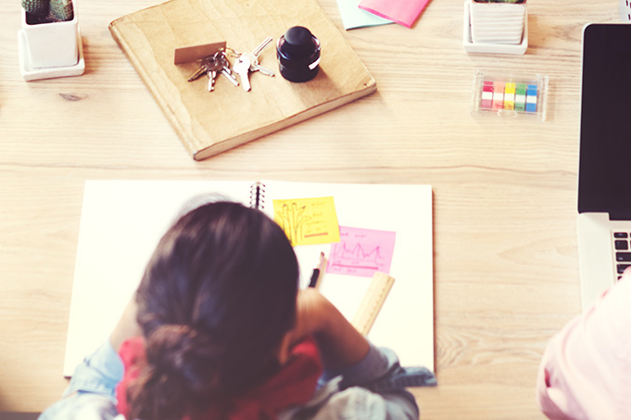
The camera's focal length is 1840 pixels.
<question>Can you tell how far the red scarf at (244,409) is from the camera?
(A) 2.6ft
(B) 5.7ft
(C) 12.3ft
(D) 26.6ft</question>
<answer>(B)</answer>
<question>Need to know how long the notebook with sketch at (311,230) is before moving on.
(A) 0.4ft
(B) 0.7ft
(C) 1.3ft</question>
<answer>(C)</answer>
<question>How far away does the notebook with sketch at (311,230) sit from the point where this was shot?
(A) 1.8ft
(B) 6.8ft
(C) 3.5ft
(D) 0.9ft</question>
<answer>(B)</answer>
